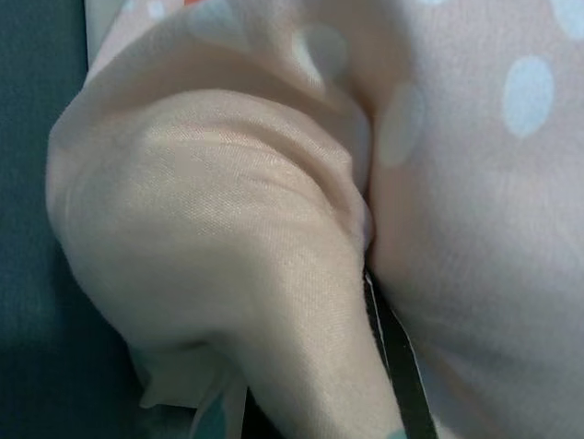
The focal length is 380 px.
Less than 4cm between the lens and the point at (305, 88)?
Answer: no
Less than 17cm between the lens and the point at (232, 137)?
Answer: yes
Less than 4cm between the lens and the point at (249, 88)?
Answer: no
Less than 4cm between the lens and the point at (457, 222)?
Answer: no
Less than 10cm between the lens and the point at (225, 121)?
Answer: yes
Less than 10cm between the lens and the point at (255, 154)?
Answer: yes
